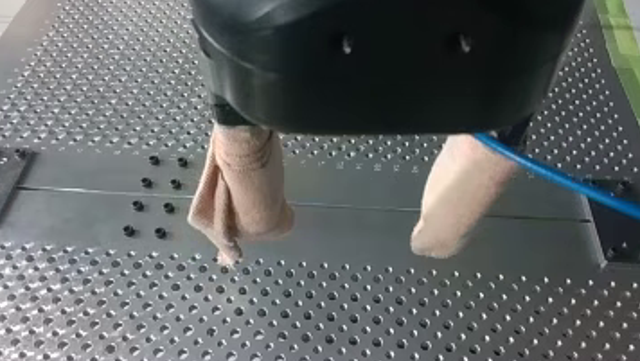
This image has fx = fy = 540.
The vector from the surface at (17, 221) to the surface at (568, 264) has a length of 20.7 inches.
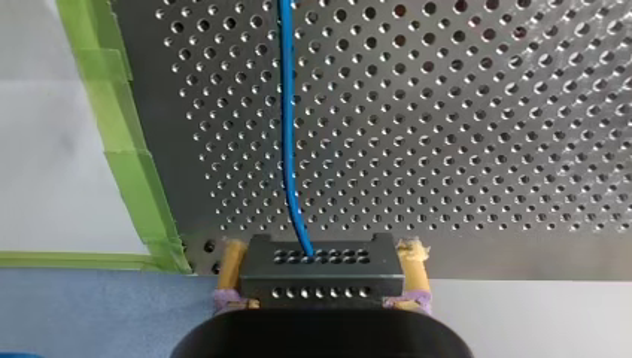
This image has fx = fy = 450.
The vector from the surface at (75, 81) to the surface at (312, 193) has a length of 8.4 inches.
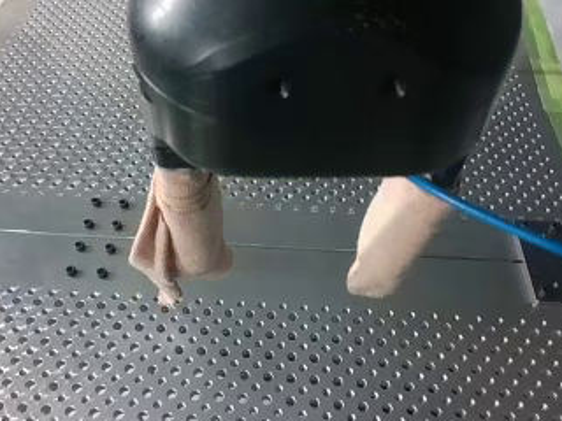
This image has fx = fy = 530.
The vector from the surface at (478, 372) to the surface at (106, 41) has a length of 25.7 inches.
